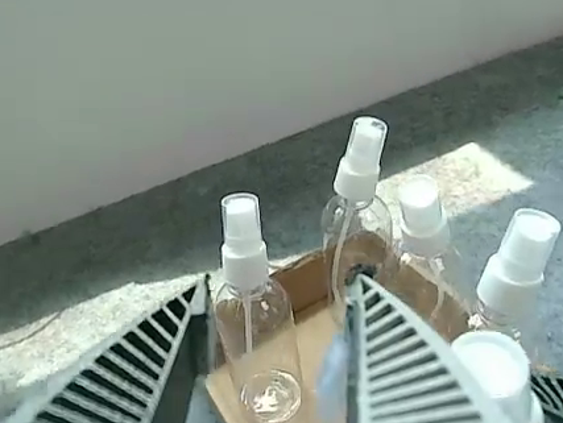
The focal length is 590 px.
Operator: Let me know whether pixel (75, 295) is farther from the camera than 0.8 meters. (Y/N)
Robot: N.
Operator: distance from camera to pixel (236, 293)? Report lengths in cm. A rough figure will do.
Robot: Close to 29 centimeters.
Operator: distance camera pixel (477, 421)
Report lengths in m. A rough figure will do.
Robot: Around 0.09 meters.
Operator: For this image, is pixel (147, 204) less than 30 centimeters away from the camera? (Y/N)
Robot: N.
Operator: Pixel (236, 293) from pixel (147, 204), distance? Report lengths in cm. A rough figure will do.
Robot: Estimated: 25 centimeters.
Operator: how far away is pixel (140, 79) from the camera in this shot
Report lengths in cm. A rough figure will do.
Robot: Somewhere near 48 centimeters.
